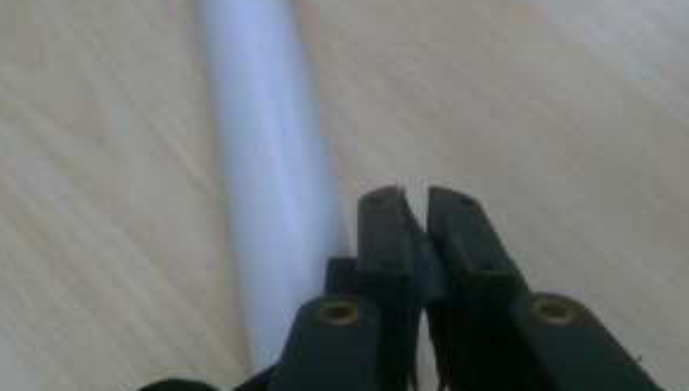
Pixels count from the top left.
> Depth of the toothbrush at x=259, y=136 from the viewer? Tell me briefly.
Seen from the camera, the toothbrush at x=259, y=136 lies at a depth of 11.2 cm.
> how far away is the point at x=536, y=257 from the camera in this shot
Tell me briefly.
The range from the camera to the point at x=536, y=257 is 13.5 cm.
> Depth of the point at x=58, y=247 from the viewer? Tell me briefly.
From where the picture was taken, the point at x=58, y=247 is about 12.8 cm away.
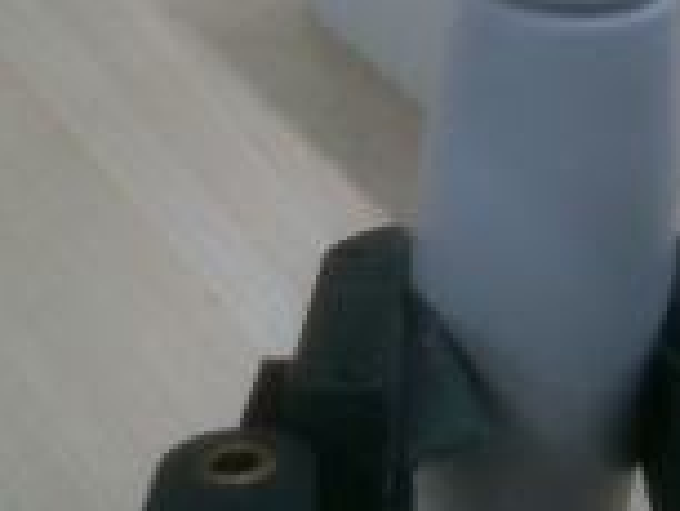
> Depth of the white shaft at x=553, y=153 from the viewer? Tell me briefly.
Seen from the camera, the white shaft at x=553, y=153 lies at a depth of 7.6 cm.
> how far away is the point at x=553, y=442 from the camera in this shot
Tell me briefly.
The range from the camera to the point at x=553, y=442 is 9.0 cm.
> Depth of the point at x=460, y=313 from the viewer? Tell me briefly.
From where the picture was taken, the point at x=460, y=313 is about 8.7 cm away.
